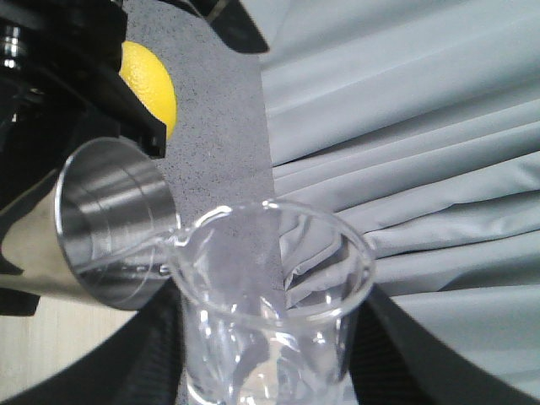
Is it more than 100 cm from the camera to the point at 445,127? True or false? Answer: false
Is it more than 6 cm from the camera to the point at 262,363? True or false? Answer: true
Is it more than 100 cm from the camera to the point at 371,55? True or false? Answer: false
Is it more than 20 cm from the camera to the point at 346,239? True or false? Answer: false
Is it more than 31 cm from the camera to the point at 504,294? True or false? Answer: true
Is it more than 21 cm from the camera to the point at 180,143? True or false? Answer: true
